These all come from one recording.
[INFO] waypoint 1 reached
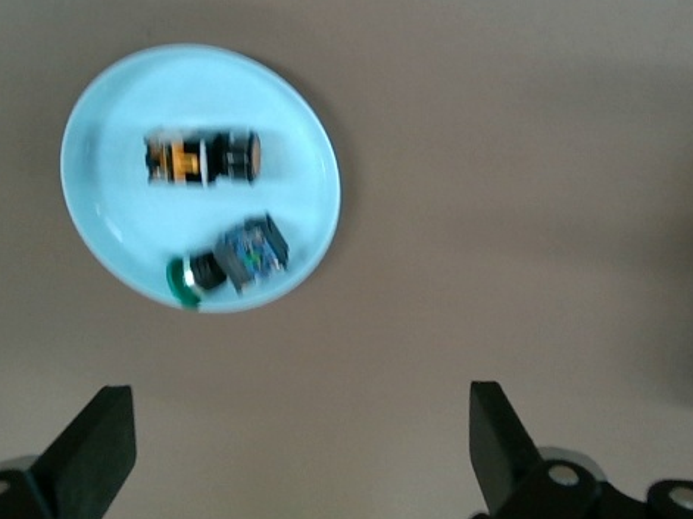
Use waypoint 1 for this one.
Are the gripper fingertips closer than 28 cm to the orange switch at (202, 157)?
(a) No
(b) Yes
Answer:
(b)
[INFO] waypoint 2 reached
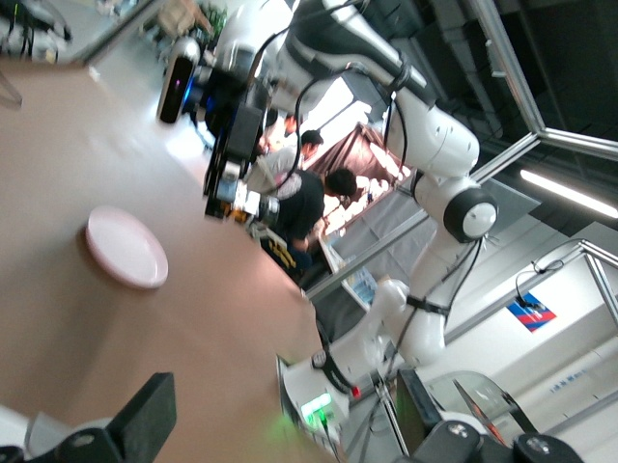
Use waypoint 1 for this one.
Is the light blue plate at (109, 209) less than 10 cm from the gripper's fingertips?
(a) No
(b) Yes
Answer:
(a)
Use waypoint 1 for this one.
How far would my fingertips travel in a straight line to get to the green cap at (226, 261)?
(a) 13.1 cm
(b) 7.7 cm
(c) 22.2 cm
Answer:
(c)
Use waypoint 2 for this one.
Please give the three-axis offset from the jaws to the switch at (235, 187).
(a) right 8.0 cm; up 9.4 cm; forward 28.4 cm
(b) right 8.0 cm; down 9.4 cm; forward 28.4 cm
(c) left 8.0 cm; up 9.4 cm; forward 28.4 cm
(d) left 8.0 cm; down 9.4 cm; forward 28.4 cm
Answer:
(c)
